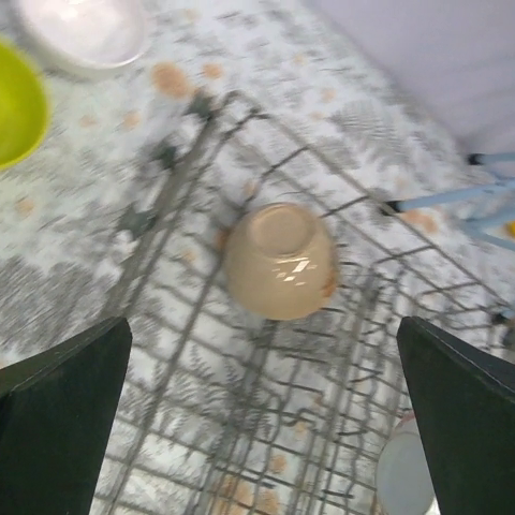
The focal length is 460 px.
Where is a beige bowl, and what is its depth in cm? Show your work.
Pixel: (279, 249)
Edges: (270, 204), (288, 318)
Size in pixels = √((288 - 270)² + (318 - 204)²) = 115 px
True size ≈ 10.4 cm
Depth = focal length × true size / size in pixels = 460 × 10.4 / 115 = 41.6 cm
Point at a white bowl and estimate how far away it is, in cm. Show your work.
Pixel: (86, 32)
Edges: (31, 39), (146, 39)
Size in pixels = 146 - 31 = 115 px
True size ≈ 9.7 cm
Depth = focal length × true size / size in pixels = 460 × 9.7 / 115 = 38.8 cm
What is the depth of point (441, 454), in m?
0.113
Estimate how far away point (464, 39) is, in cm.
59.3
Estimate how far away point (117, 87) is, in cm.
44.2
